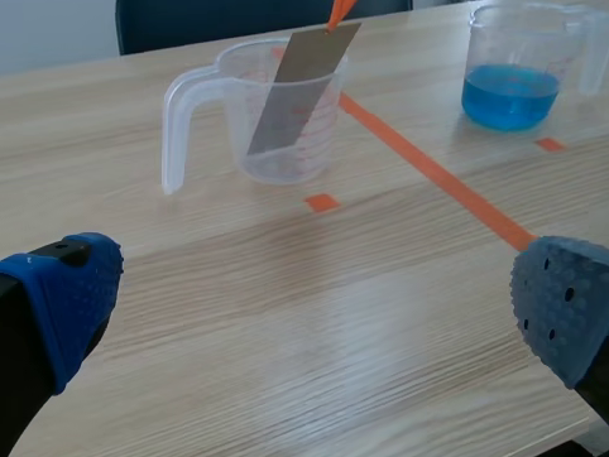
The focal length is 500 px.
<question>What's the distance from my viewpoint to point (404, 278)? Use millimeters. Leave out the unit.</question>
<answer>311</answer>
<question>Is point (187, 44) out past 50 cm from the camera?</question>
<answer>yes</answer>
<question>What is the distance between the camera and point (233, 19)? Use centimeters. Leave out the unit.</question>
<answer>74.1</answer>
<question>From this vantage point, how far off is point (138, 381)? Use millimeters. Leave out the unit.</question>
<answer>244</answer>
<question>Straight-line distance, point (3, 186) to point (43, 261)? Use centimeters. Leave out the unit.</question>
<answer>36.3</answer>
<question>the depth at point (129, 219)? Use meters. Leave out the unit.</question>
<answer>0.354</answer>
